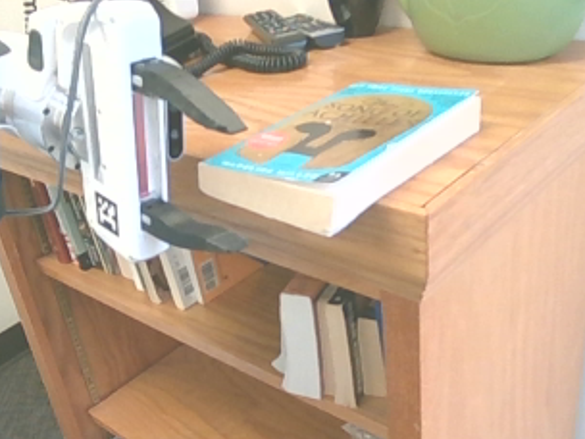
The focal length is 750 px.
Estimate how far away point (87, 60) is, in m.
0.544
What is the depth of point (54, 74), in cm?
56.5
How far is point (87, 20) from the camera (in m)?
0.513
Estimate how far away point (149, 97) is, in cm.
51.0
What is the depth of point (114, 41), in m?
0.505
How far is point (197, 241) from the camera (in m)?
0.535
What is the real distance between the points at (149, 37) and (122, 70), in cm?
3.0
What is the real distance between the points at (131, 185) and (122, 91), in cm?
7.3
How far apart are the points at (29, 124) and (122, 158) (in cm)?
9.2
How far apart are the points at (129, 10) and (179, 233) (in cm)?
15.6
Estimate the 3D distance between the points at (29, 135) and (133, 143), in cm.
10.6
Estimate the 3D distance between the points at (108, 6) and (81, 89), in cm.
7.8
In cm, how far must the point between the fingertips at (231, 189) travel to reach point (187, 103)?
6.3
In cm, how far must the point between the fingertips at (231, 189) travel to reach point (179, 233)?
6.8
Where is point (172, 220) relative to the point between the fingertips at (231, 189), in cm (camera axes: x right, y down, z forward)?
-4.4, 1.6, 5.0
